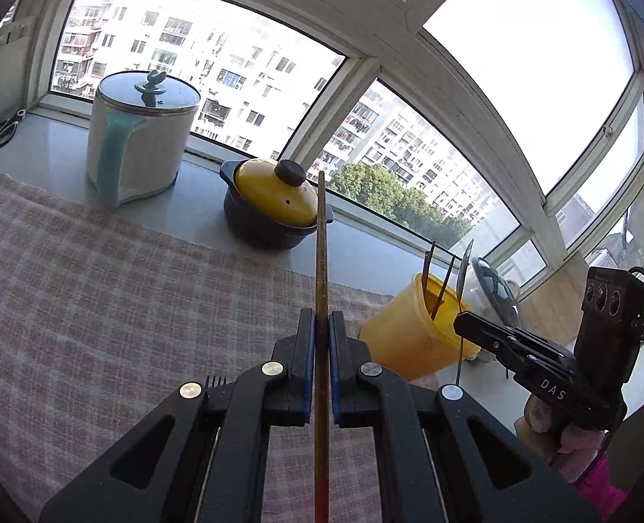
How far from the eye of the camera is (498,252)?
90.3cm

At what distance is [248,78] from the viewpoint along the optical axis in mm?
390

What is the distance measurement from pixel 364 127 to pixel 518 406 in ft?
3.152

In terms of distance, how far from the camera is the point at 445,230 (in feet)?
2.630

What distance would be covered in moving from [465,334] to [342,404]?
0.139 metres

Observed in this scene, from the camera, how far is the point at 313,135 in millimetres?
463

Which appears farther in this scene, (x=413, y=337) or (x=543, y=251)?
(x=543, y=251)

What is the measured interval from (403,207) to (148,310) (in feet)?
2.148

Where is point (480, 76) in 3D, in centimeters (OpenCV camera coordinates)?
(37.0, -42.3, 40.8)

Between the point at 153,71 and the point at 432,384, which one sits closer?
the point at 153,71

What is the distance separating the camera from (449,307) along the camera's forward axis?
0.393m

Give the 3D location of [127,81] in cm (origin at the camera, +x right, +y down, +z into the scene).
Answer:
(-27.0, -24.6, 22.3)

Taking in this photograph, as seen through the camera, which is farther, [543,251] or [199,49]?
[543,251]

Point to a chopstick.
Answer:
[320, 246]

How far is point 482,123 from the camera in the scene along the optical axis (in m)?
0.436

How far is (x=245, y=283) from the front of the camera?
34.7cm

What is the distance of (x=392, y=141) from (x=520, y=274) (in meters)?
1.243

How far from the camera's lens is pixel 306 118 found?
1.509 ft
